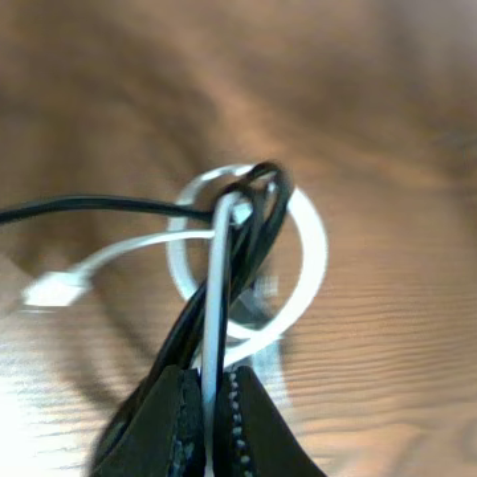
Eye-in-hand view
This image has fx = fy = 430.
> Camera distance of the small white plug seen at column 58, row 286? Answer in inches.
around 7.3 in
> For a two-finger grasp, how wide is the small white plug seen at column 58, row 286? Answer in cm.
around 1.5 cm
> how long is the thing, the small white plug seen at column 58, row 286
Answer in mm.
around 27 mm
